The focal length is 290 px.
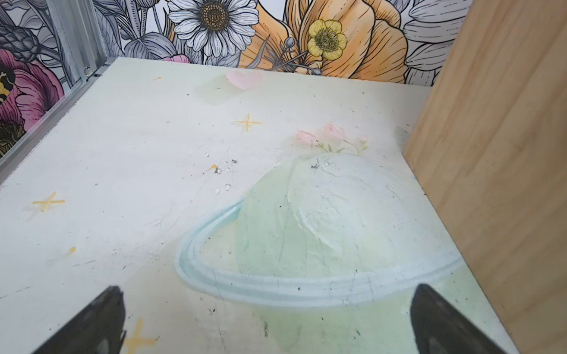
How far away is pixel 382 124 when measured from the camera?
0.357 m

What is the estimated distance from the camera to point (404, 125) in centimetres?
36.0

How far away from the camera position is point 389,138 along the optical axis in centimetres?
34.0

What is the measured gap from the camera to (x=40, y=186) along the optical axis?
24.1 cm

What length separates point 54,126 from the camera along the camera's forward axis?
0.288m

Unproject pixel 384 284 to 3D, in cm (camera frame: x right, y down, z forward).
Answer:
(7.2, 7.1, 22.5)

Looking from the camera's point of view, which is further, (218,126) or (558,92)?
(218,126)

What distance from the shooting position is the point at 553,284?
179 mm

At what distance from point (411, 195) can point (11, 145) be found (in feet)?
1.426

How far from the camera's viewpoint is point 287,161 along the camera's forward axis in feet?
0.971

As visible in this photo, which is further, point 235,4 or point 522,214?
point 235,4

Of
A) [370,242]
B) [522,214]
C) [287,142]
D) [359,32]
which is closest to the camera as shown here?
[522,214]

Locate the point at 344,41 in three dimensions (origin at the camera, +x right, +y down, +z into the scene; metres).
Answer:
(0.089, -0.190, 0.416)

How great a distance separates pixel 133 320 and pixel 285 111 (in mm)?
248

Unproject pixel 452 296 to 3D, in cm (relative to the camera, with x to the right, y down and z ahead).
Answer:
(12.0, 7.7, 22.4)

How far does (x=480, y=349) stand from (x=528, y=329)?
165 millimetres

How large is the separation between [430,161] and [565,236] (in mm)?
116

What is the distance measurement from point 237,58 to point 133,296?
343 mm

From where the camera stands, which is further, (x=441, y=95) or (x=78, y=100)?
(x=78, y=100)

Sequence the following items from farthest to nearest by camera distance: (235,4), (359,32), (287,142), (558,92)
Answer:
(359,32) → (235,4) → (287,142) → (558,92)

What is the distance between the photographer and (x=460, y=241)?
24.7 cm

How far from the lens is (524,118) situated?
0.185 m
